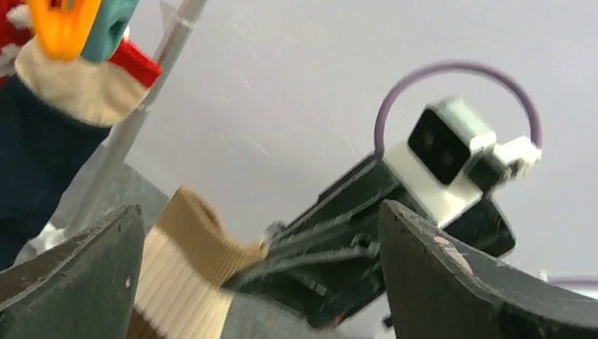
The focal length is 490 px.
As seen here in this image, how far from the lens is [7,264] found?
1.150 ft

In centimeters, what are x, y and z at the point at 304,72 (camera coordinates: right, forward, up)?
(0.7, 77.3, 15.5)

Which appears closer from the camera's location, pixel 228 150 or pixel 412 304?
pixel 412 304

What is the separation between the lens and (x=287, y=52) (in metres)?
0.768

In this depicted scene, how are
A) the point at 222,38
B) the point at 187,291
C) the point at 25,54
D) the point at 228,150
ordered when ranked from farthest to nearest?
the point at 228,150 > the point at 222,38 > the point at 25,54 > the point at 187,291

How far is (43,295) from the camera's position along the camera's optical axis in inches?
3.12

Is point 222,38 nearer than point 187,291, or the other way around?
point 187,291

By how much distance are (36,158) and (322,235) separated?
192mm

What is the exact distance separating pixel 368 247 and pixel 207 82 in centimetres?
59.4

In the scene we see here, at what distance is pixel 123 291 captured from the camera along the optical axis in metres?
0.125

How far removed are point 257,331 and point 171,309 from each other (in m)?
0.499

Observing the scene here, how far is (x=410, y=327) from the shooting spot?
118 millimetres

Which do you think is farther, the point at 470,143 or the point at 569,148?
the point at 569,148

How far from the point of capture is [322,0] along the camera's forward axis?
28.91 inches

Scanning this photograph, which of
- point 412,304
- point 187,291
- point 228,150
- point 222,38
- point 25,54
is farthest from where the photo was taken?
point 228,150

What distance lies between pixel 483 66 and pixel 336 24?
22.4cm

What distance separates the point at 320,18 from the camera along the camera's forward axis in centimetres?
74.3

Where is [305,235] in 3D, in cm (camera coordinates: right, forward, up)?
(0.3, 27.3, -3.6)

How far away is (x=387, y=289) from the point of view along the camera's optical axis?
0.453 feet

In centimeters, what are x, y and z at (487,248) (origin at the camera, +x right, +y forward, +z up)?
(13.5, 36.0, -5.7)

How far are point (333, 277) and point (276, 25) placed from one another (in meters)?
0.551

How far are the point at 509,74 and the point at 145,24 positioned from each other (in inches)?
23.02

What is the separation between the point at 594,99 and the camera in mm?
706
